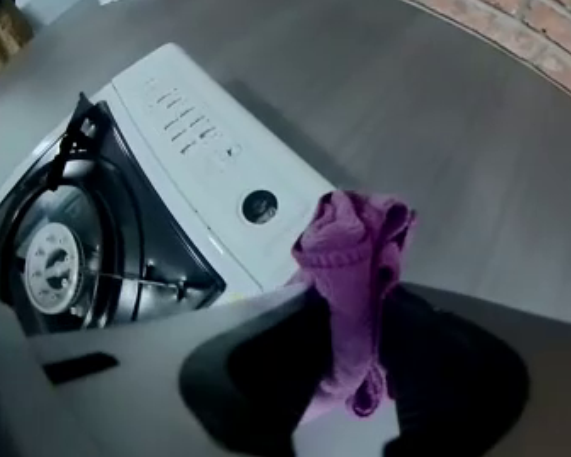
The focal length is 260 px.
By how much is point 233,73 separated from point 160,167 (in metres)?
0.202

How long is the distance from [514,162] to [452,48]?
21.2 centimetres

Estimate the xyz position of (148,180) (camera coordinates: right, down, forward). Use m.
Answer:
(-0.100, -0.030, 0.184)

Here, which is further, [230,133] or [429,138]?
[429,138]

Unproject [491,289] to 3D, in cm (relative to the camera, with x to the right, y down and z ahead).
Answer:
(19.2, 7.2, 20.3)

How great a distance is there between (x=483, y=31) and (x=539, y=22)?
9.9 centimetres

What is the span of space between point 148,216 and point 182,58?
0.511ft

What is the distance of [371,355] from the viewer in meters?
0.111

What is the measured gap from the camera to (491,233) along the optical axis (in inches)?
8.39

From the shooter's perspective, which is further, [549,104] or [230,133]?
[549,104]

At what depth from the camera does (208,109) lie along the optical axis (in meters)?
0.191

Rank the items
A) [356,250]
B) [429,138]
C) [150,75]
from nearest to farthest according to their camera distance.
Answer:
[356,250] → [150,75] → [429,138]

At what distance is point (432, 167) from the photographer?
0.239 m

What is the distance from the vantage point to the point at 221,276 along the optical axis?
0.163m

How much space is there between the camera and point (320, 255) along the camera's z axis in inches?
3.70

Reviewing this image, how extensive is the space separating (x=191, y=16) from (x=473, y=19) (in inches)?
19.87

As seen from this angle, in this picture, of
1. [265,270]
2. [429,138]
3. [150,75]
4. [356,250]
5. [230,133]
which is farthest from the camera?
[429,138]

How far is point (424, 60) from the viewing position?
27.2 centimetres

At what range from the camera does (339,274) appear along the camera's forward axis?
0.092 meters

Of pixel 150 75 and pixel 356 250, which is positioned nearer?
pixel 356 250

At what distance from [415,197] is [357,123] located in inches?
4.26

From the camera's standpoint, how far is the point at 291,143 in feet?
0.886

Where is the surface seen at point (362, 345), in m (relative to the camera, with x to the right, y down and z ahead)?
(0.031, 0.052, 0.108)
